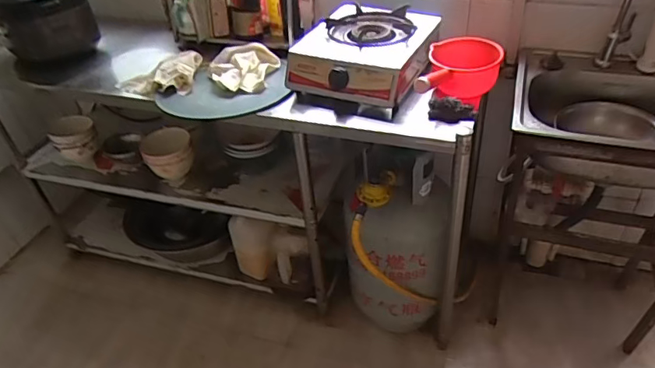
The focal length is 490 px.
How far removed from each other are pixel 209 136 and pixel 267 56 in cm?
34.0

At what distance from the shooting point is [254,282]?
1.688 m

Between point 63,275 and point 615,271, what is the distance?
205.7 cm

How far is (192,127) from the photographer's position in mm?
1549

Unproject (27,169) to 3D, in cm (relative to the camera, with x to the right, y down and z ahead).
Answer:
(-98.9, -4.6, 171.5)

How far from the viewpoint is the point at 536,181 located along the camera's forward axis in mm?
1579

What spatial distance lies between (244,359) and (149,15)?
3.842 ft

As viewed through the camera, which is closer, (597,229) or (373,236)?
(373,236)

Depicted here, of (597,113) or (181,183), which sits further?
(181,183)

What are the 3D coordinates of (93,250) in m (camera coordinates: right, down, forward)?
(-0.865, 0.249, 1.893)

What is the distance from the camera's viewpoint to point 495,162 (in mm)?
1615

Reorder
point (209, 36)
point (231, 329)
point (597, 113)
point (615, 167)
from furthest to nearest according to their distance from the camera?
point (231, 329) > point (209, 36) > point (597, 113) > point (615, 167)

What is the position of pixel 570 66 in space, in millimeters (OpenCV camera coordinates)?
(656, -317, 1304)

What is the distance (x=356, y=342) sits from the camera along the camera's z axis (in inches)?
61.29

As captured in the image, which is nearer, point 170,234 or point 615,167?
point 615,167

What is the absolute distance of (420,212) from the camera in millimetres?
1285

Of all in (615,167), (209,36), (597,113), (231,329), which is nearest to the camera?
(615,167)

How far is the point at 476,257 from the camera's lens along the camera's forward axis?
171.9 cm

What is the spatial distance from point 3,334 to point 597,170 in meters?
1.951

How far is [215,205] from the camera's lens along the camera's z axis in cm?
148.2

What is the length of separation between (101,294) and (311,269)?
0.837 meters

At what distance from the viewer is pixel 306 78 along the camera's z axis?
1189 millimetres

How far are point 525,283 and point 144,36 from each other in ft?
4.924
